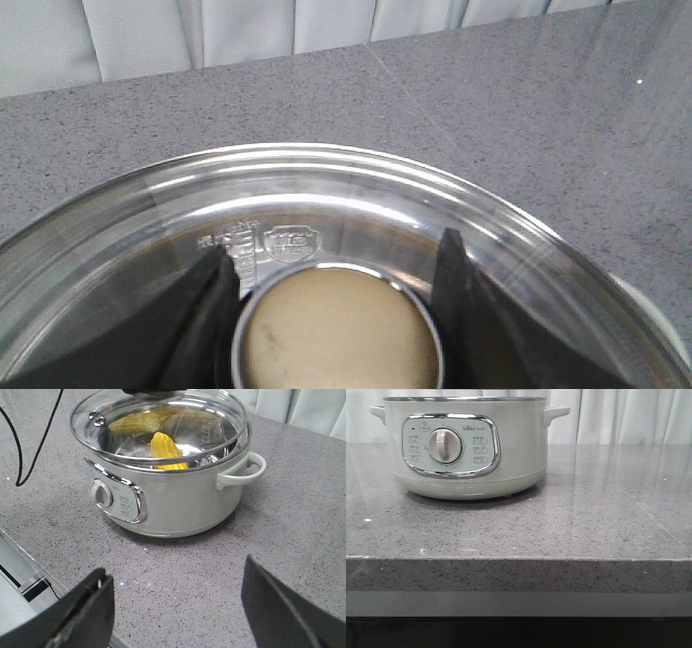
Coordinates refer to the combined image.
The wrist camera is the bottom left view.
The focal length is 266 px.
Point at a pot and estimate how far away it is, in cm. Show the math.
Location: (178, 505)
Edges: (86, 463), (266, 463)
Span in pixels = 266 - 86 = 180 px
Real span: about 23.4 cm
Distance = focal length * real span / span in pixels = 266 * 23.4 / 180 = 34.6 cm
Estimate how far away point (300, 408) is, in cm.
64.5
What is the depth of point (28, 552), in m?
0.39
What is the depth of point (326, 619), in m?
0.07
